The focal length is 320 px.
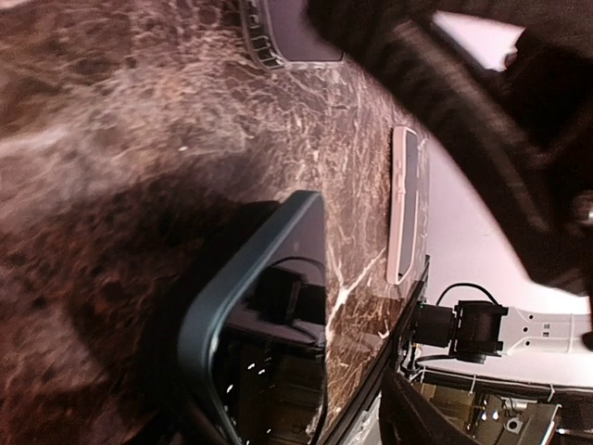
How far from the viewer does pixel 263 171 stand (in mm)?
116

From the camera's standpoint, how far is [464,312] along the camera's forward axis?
396mm

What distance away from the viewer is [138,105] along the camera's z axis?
0.069 m

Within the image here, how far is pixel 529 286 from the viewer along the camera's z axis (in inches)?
20.45

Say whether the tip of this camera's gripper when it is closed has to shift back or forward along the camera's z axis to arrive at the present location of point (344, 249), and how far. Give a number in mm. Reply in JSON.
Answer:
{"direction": "forward", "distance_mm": 99}

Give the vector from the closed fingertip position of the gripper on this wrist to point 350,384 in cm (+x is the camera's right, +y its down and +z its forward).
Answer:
(4.9, 7.9, 14.6)

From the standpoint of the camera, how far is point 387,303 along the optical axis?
1.020 ft

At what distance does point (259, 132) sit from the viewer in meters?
0.111

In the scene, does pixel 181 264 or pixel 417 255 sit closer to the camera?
pixel 181 264

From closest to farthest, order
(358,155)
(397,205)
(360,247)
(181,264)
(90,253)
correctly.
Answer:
(90,253) → (181,264) → (358,155) → (360,247) → (397,205)

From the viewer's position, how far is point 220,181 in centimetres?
9.7

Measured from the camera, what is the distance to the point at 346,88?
0.178 meters

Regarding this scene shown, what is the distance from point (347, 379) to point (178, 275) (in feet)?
0.641

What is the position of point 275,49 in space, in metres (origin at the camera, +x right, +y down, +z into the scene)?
(-0.005, -0.061, 0.099)

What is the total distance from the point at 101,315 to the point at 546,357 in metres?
0.798

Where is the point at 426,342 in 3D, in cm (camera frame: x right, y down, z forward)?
(20.4, 17.6, 42.0)

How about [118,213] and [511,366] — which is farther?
[511,366]

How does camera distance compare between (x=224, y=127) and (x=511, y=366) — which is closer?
(x=224, y=127)

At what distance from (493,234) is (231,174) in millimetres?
610

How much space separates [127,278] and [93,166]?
28 millimetres

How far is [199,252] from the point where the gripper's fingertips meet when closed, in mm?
54

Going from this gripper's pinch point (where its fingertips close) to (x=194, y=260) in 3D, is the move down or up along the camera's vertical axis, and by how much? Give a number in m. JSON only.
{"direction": "up", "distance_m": 0.043}

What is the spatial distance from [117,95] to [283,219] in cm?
5.3

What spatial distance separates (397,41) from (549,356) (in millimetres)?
783

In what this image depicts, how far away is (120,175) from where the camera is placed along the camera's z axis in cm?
6.7

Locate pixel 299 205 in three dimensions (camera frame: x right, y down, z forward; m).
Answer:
(0.003, -0.005, 0.091)

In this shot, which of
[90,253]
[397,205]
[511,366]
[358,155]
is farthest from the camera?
[511,366]
